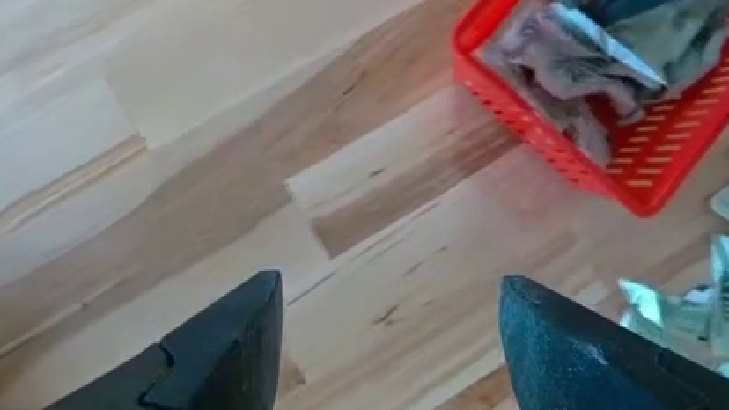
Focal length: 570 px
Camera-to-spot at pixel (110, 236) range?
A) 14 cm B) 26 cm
B
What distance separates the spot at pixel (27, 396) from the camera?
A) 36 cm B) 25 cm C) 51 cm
B
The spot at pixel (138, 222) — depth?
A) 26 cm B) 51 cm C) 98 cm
A
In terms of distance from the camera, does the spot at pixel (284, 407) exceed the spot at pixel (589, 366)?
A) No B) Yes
B
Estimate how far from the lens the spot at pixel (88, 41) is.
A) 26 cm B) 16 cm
A
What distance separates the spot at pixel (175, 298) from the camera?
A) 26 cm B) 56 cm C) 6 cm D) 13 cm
A
